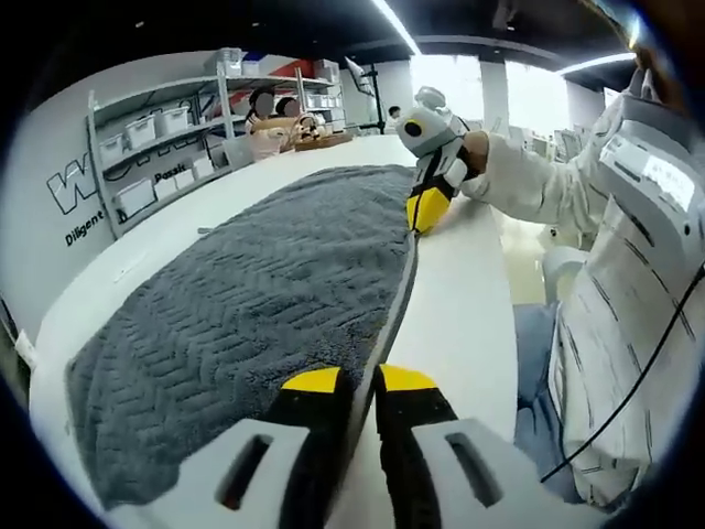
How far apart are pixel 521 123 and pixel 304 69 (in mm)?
4906

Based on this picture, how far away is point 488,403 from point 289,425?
10.0cm

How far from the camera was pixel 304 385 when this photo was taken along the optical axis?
0.09 meters

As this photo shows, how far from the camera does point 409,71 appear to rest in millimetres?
4027

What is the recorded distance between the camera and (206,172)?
81.41 inches

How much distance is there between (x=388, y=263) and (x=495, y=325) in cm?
10.3

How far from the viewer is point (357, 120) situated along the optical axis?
15.957 feet

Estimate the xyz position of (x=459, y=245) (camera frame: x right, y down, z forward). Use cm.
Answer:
(10.5, -2.0, 22.1)

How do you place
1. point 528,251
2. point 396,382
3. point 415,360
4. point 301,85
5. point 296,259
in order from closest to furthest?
1. point 396,382
2. point 415,360
3. point 296,259
4. point 528,251
5. point 301,85

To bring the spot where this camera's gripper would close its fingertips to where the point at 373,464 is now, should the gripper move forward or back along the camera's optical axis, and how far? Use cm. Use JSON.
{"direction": "back", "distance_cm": 4.7}

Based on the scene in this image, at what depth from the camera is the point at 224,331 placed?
6.01 inches

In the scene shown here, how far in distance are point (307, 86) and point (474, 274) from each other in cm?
472.1

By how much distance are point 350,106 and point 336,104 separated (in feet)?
3.25

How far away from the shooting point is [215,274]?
22.0 centimetres

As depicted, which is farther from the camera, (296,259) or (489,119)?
(489,119)

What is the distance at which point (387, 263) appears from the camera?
7.90 inches

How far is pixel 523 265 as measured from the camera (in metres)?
1.34

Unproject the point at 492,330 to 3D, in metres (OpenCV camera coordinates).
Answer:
(0.091, 0.043, 0.133)

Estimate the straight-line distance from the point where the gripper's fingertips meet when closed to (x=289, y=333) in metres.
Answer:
0.05

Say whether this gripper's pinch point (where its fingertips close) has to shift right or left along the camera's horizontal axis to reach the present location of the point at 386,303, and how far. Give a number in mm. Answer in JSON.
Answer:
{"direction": "right", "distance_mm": 23}

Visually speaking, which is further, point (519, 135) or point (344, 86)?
point (344, 86)

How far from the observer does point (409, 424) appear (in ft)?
0.21

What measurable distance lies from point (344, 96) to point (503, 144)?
233.36 inches

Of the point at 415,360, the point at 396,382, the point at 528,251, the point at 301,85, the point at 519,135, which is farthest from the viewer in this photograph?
the point at 519,135

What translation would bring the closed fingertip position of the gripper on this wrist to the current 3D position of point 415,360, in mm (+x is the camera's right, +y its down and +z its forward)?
(37, 6, 1)

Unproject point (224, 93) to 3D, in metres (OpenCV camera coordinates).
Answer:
(-1.425, -1.844, 1.685)

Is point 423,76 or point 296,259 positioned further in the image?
point 423,76
